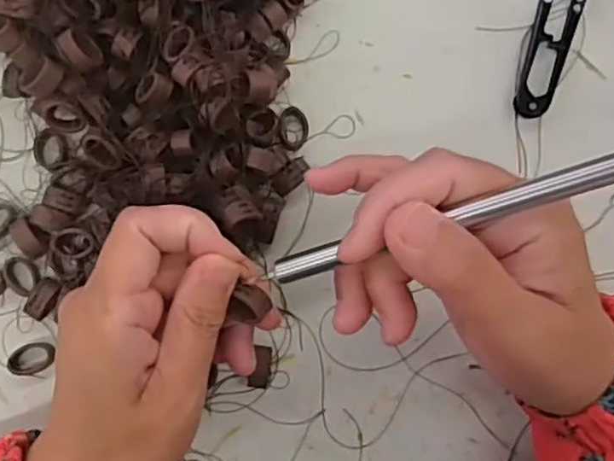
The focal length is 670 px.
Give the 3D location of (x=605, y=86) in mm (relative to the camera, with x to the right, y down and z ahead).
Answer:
(155, -75, 358)

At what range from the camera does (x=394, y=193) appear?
0.221m

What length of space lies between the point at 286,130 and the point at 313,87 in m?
0.028

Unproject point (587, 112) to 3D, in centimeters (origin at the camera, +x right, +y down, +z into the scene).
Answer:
(14.5, -6.1, 35.6)

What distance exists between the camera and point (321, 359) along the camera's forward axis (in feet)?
1.110

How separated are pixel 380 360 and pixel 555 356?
0.124 meters

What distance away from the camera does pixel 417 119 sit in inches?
13.94

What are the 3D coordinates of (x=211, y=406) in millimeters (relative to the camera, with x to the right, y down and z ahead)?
(-48, 87, 330)

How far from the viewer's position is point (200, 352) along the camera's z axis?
251 mm

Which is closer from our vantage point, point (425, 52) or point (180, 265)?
point (180, 265)

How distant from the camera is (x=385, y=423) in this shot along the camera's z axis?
337mm

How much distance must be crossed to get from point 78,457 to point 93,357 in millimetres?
39

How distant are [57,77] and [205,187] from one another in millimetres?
83

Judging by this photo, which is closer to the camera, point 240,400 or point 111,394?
point 111,394

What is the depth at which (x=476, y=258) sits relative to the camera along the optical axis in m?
0.213

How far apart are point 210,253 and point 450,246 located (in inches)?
3.51

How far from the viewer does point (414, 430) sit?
0.338 meters

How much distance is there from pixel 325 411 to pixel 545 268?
15.2 cm

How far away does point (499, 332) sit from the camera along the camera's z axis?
21.9 centimetres

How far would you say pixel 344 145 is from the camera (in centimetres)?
34.8

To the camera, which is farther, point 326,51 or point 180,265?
point 326,51
